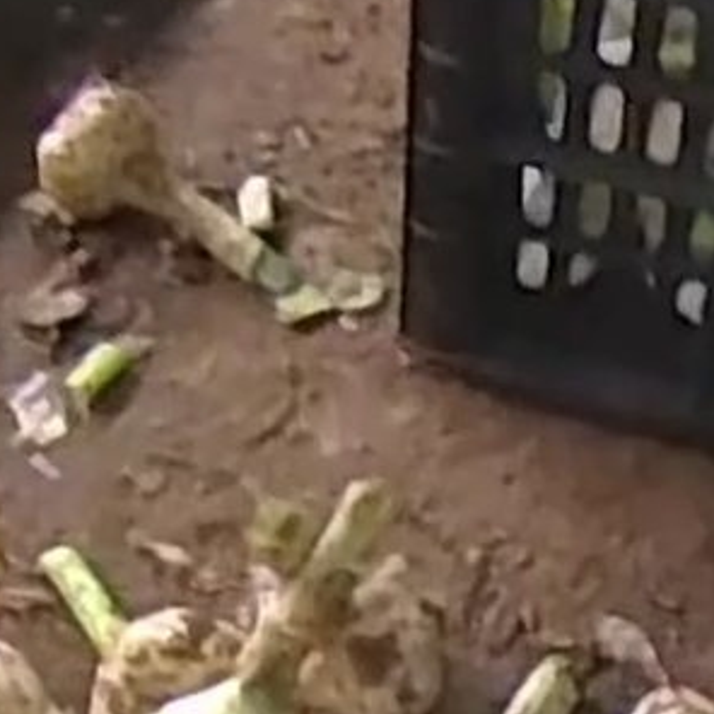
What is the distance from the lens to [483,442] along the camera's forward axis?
2.028ft

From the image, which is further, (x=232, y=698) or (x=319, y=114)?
(x=319, y=114)

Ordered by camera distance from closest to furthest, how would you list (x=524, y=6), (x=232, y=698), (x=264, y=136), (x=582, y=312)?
(x=232, y=698) < (x=524, y=6) < (x=582, y=312) < (x=264, y=136)

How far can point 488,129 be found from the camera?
55.7 centimetres

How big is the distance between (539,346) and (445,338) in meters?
0.03

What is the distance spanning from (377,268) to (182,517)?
13.4cm

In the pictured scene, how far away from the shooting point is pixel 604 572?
0.57 metres

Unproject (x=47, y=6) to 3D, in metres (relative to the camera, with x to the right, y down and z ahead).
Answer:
(-0.127, -0.143, 0.752)

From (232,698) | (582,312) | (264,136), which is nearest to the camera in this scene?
(232,698)

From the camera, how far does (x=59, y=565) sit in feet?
1.85

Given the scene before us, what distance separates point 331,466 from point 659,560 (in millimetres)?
112

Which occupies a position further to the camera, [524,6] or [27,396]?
[27,396]

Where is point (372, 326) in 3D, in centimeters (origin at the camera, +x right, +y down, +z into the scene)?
(0.6, -1.1, 65.2)

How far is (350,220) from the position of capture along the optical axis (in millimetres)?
684

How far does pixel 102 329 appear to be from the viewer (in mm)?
649

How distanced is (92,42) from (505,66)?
0.846ft

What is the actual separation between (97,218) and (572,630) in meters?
0.24

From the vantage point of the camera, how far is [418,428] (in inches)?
24.50

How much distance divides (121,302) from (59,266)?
0.03m

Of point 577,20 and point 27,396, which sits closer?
point 577,20

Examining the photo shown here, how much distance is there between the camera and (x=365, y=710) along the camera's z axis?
514 millimetres

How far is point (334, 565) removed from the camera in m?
0.48

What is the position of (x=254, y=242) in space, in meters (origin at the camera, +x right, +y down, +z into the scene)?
(-0.037, -0.041, 0.655)
